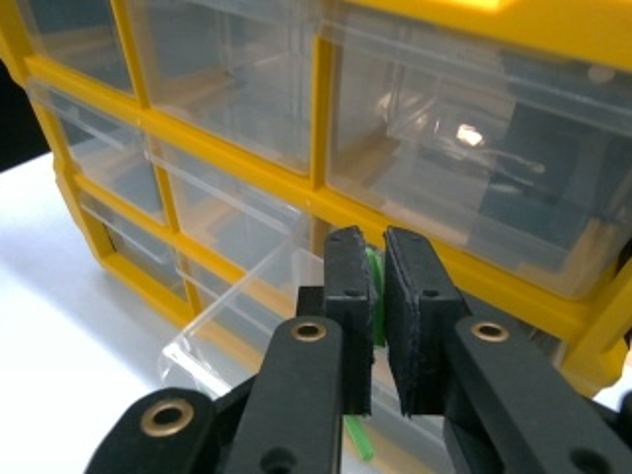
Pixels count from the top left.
- Depth of the spot at (79, 107) from the viewer, in centimetres? Answer in a sentence.
- I'd estimate 27.8 cm.
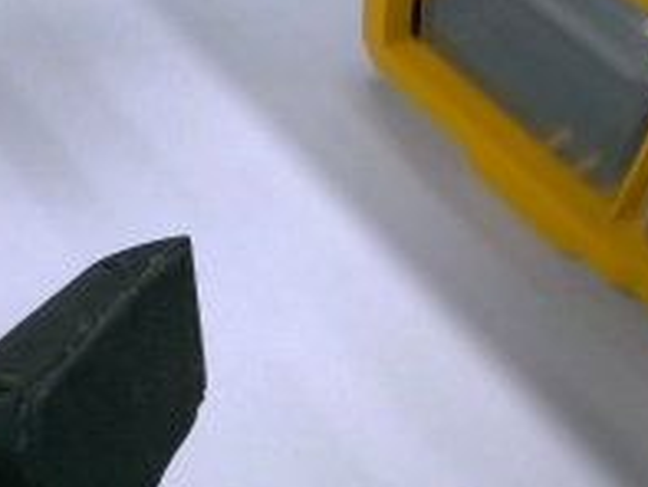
- Depth of the spot at (481, 27) from the viewer, in centimetres? Answer in a sentence.
- I'd estimate 26.1 cm.
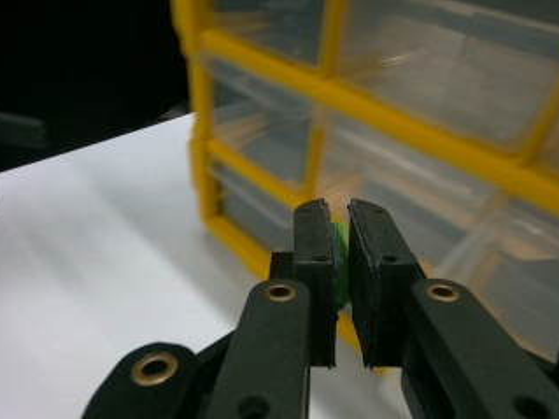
- Depth of the spot at (93, 370) from the viewer, in centimetres? Answer in a sentence.
- I'd estimate 30.6 cm.
